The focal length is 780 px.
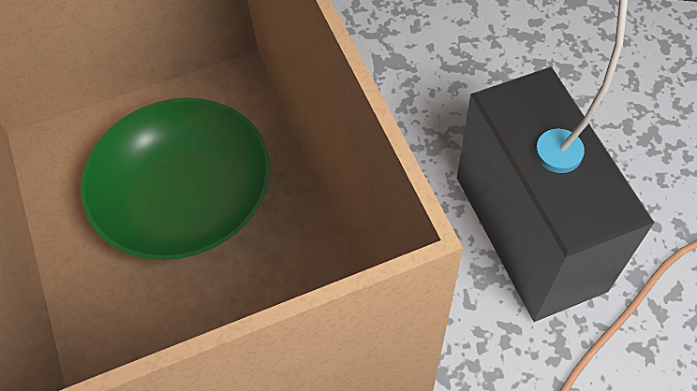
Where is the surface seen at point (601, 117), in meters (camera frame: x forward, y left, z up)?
(0.553, -0.183, 0.056)

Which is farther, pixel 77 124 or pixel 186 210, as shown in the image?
pixel 77 124

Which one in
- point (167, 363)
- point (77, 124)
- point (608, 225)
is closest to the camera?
point (167, 363)

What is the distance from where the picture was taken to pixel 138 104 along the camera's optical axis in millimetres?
570

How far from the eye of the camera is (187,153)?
542 millimetres

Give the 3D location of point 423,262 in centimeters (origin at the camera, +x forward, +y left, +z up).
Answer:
(26.3, -2.6, -2.3)

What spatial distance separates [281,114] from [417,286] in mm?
305

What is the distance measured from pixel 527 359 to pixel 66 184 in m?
0.328

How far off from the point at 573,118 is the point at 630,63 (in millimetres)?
176

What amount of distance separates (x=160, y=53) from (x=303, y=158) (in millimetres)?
127

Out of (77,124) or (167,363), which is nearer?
(167,363)

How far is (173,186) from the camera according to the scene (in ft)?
1.738

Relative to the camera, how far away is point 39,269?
1.665 ft

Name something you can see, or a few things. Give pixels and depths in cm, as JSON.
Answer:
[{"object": "bowl", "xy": [175, 179], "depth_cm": 53.3}]

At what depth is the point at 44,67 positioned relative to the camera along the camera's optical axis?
0.524m

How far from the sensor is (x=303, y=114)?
0.482m

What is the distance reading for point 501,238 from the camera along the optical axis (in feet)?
1.580

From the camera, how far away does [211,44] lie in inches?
22.26
